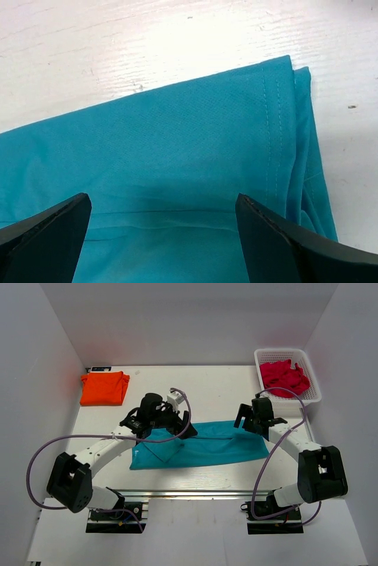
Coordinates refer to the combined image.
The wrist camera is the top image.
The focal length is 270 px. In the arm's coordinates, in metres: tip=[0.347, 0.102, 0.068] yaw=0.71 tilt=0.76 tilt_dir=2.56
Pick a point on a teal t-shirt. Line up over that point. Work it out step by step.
Teal t-shirt: pixel (159, 181)
Spot straight below the gripper: (184, 181)
Gap right in the picture ≈ -0.020 m
Gap up in the picture ≈ -0.001 m
Picture right, in the arm's axes = (cos(yaw), sin(yaw)) = (cos(0.71), sin(0.71)) = (0.758, 0.652)
Picture up, in the arm's axes = (-sin(yaw), cos(yaw)) = (-0.652, 0.758)
Move = gap right · picture right + gap up · picture up = -0.020 · (0.758, 0.652) + (-0.001) · (-0.652, 0.758) = (-0.015, -0.014) m
New position = tip + move = (0.347, 0.102) + (-0.015, -0.014) = (0.332, 0.088) m
Length of the move = √((-0.015)² + (-0.014)²) = 0.021 m
Already lined up (within 0.02 m)? 0.021 ≥ 0.02, so no
